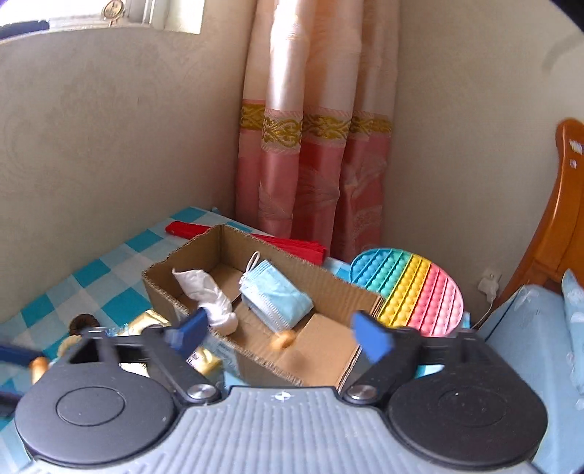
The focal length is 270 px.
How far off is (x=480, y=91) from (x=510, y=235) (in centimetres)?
55.5

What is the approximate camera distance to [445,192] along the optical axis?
0.868 meters

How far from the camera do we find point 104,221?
0.371m

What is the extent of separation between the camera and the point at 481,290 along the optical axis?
900 millimetres

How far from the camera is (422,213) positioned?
94.9 centimetres

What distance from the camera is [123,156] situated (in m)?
0.360

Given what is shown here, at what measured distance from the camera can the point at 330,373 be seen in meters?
0.261

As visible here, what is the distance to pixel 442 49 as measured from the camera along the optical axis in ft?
2.062

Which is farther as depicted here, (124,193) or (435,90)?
(435,90)

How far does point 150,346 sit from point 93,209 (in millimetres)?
377

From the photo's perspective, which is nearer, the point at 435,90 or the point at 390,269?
the point at 390,269

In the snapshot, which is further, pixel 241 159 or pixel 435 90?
pixel 435 90

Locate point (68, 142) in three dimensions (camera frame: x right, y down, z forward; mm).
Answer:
(-290, -146, 262)

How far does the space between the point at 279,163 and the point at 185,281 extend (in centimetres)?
29.5

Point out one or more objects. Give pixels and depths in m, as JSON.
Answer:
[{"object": "blue masks", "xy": [276, 295], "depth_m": 0.308}, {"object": "white cloth", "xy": [206, 295], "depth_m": 0.281}, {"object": "cardboard box", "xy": [321, 350], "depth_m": 0.285}]

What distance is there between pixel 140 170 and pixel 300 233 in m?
0.385

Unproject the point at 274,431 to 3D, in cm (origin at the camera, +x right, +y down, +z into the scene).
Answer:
(-0.1, 3.6, 4.5)

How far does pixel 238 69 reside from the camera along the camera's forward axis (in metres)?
0.490
